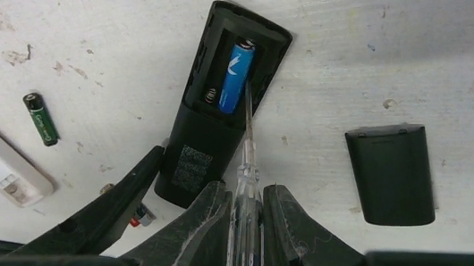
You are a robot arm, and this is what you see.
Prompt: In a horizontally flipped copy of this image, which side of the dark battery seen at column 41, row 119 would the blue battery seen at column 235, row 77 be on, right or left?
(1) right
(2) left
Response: 2

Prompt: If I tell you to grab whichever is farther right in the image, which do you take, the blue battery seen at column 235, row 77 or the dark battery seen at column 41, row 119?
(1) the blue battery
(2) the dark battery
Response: 1

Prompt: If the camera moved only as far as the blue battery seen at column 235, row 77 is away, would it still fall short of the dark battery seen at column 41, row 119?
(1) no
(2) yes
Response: 2

